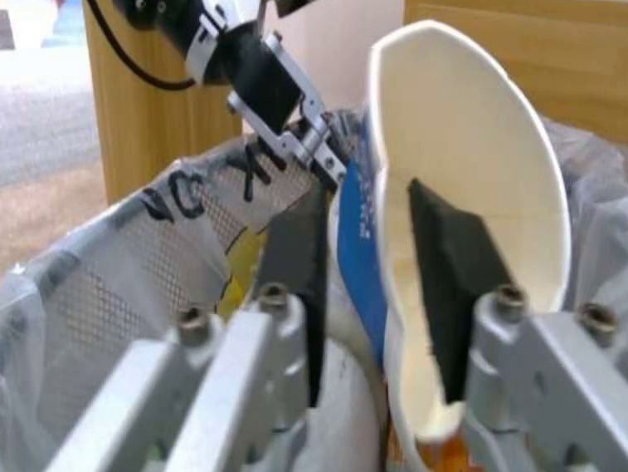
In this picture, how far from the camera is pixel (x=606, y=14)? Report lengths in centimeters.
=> 33.2 cm
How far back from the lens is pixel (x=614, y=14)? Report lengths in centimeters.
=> 32.9 cm
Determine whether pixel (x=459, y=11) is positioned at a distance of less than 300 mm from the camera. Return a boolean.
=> false
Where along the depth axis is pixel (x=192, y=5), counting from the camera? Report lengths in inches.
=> 9.2 in
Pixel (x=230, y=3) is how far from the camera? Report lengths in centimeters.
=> 22.7 cm
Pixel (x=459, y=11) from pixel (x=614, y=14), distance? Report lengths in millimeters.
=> 137 mm
